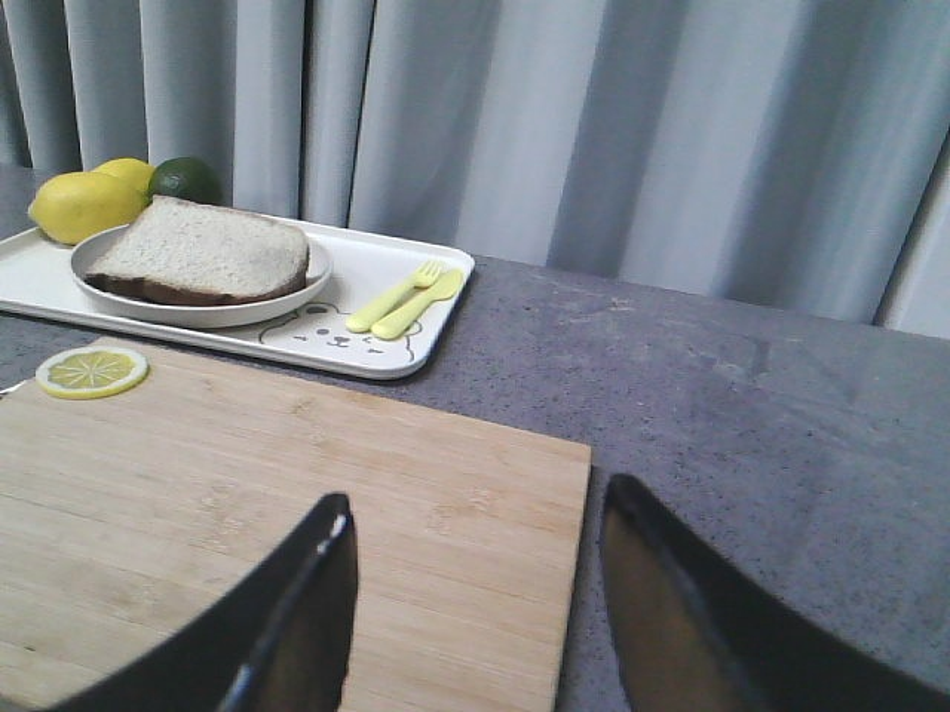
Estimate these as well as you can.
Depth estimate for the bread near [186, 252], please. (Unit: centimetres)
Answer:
54.2
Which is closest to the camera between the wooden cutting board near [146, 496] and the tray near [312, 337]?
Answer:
wooden cutting board
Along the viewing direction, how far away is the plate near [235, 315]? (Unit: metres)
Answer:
0.520
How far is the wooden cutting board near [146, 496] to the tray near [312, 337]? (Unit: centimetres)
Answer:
20.9
